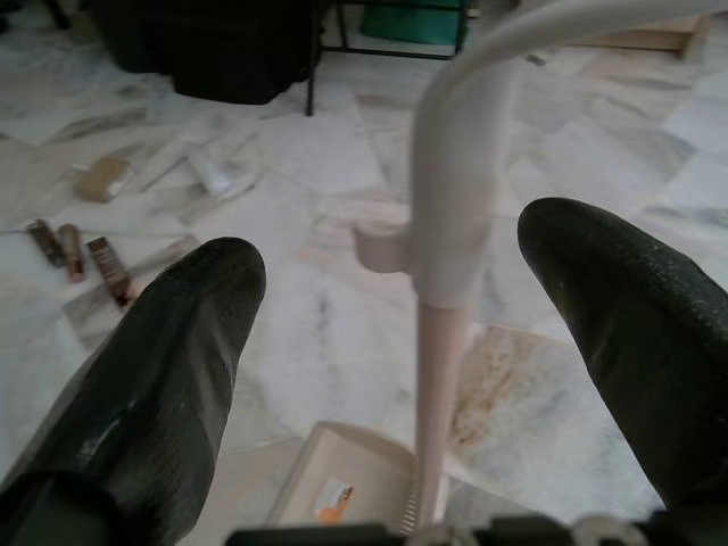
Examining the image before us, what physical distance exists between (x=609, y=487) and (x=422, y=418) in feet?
2.263

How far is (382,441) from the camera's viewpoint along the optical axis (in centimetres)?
72.9

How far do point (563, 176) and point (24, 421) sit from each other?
1.269 metres

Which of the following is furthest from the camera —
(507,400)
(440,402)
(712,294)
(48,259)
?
(48,259)

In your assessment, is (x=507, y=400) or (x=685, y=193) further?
(x=685, y=193)

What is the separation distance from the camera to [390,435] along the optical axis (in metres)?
0.763

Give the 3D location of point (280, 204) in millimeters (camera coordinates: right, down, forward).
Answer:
(-202, -153, 1110)

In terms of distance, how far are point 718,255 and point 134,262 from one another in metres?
1.273

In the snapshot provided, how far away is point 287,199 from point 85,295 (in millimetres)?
483

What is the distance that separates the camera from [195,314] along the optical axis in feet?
0.223

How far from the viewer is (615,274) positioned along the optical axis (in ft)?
0.240

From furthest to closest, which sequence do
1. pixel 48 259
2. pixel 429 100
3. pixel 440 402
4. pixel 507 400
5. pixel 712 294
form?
pixel 48 259, pixel 507 400, pixel 440 402, pixel 429 100, pixel 712 294

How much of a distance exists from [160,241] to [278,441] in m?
0.554

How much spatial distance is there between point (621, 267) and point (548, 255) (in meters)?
0.023

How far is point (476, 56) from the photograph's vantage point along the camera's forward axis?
6.9 cm

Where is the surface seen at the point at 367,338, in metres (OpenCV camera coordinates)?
(0.007, 0.135, 0.882)

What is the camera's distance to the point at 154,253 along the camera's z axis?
40.39 inches

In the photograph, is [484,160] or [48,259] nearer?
[484,160]

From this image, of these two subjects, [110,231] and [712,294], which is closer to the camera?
[712,294]

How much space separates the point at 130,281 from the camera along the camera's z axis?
948 mm

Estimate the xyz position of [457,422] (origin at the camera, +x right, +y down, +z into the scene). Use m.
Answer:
(0.158, 0.261, 0.773)

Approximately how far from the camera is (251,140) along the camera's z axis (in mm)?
1273

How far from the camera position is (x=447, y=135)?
0.086 meters
